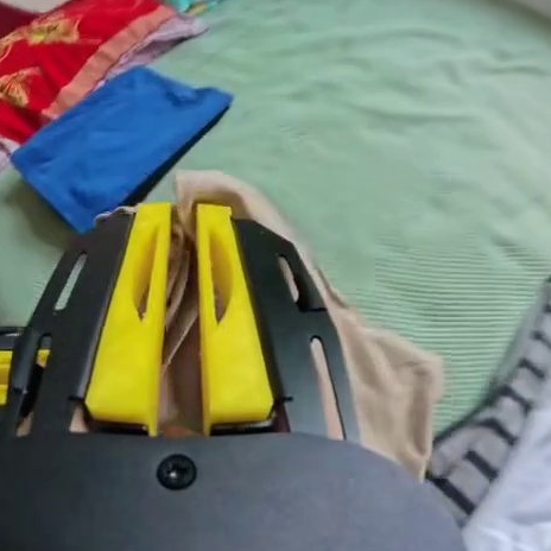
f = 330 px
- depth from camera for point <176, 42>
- 0.52 m
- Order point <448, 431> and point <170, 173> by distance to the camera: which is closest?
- Point <448, 431>
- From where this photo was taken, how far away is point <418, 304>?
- 0.31 m
